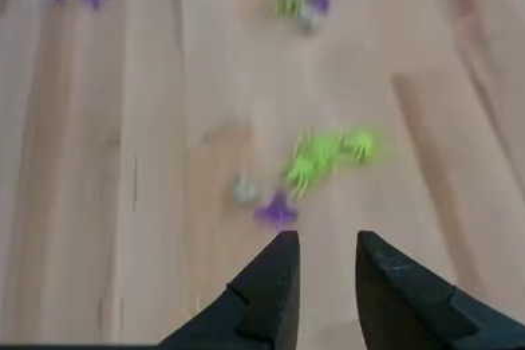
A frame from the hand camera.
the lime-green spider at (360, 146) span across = 2 cm
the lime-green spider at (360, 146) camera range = 24 cm
